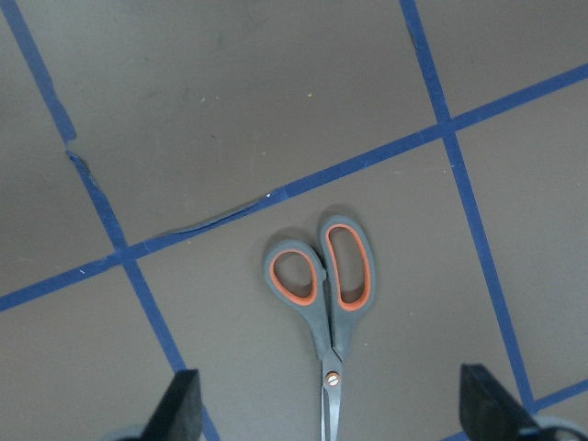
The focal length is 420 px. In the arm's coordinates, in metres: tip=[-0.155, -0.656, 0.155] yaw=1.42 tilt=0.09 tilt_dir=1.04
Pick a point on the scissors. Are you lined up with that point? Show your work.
Scissors: at (332, 317)
Going straight down, the gripper lands at: (296, 276)
Offset right in the image ≈ 0.025 m
Offset up in the image ≈ -0.030 m
Image right, in the arm's axes = (cos(yaw), sin(yaw)) = (cos(1.42), sin(1.42)) = (0.150, 0.989)
Image up, in the arm's axes = (-sin(yaw), cos(yaw)) = (-0.989, 0.150)
Move = offset right × image right + offset up × image up = 0.025 × (0.150, 0.989) + (-0.030) × (-0.989, 0.150) = (0.033, 0.020) m
Goal = tip + move = (-0.155, -0.656) + (0.033, 0.020) = (-0.122, -0.636) m
Length of the move = √(0.033² + 0.020²) = 0.039 m
Lined up (within 0.02 m)? 0.039 ≥ 0.02, so no
